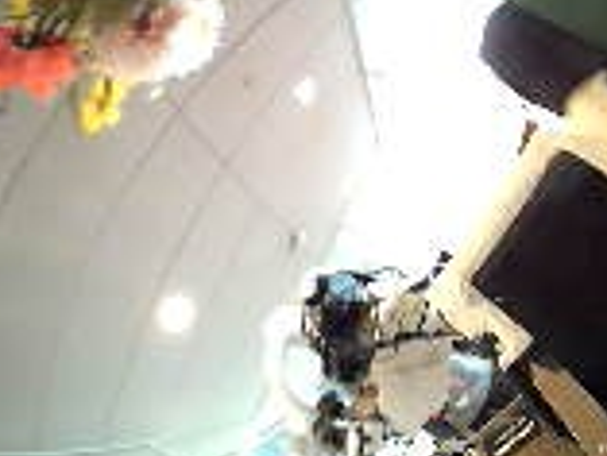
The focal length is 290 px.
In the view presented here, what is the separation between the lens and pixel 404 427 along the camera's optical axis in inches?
8.64

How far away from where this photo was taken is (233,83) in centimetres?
198.1

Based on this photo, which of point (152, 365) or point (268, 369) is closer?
point (268, 369)

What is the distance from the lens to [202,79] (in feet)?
5.773

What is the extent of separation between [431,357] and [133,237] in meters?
1.749

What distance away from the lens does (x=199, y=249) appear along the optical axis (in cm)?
202.9

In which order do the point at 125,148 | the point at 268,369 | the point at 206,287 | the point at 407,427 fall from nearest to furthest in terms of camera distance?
1. the point at 407,427
2. the point at 268,369
3. the point at 125,148
4. the point at 206,287

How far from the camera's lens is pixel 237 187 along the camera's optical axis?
224.4 cm

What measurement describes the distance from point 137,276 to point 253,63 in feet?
5.454

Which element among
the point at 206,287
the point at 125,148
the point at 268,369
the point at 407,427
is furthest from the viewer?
the point at 206,287

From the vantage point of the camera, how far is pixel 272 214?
8.783ft

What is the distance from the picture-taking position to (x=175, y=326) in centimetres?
192.7

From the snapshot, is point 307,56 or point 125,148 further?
point 307,56

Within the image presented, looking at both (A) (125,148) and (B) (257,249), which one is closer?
(A) (125,148)

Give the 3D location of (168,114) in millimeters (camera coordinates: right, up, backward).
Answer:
(-802, 667, -1623)

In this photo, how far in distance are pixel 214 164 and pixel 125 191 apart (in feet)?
2.165

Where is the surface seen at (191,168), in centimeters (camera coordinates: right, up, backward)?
(-72.5, 38.8, -185.9)

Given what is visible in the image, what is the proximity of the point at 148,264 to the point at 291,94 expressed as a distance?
182.1 centimetres

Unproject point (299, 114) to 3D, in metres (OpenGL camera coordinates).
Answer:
(-0.059, 1.082, -2.725)

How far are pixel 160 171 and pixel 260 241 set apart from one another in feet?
3.765

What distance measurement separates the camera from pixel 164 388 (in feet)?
6.089

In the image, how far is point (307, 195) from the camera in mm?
3135

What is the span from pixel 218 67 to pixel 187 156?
62.7cm
